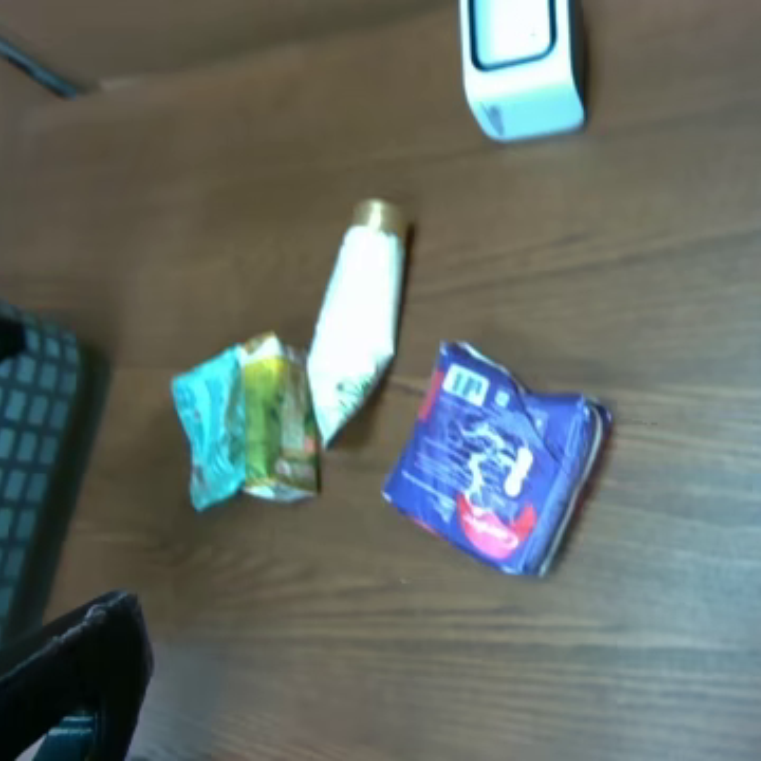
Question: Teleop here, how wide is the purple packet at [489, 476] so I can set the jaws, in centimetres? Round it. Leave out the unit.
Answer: 12

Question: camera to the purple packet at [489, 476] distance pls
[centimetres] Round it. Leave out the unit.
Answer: 45

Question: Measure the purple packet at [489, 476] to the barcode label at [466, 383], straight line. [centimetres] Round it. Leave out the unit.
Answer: 7

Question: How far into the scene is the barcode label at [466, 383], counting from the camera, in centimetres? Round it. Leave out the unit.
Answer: 48

